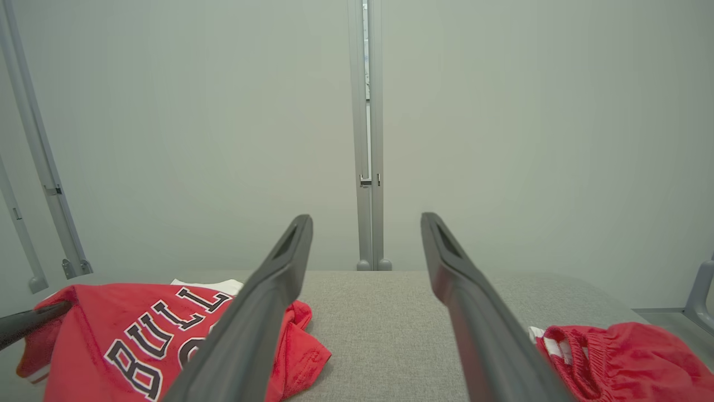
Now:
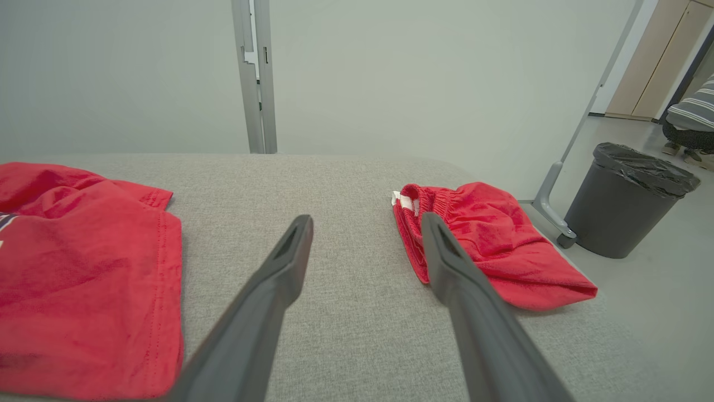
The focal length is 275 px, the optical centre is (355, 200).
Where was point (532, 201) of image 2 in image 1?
[682, 309]
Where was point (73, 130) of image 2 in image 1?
[224, 243]
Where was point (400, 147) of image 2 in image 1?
[508, 252]
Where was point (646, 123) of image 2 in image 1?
out of view
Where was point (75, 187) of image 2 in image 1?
hidden
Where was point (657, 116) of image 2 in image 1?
out of view
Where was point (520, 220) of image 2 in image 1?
[695, 371]
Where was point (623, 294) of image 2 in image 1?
out of view
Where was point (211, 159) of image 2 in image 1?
[343, 281]
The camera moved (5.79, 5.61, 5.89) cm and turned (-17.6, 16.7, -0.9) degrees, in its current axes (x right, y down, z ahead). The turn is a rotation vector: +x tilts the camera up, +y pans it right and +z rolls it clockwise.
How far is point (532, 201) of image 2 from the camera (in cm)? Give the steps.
In image 1: (682, 309)
Lens distortion: too large to triangulate
Estimated depth ≈ 104.3 cm
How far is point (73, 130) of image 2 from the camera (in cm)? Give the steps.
In image 1: (224, 243)
Lens distortion: too large to triangulate
Estimated depth ≈ 65.1 cm
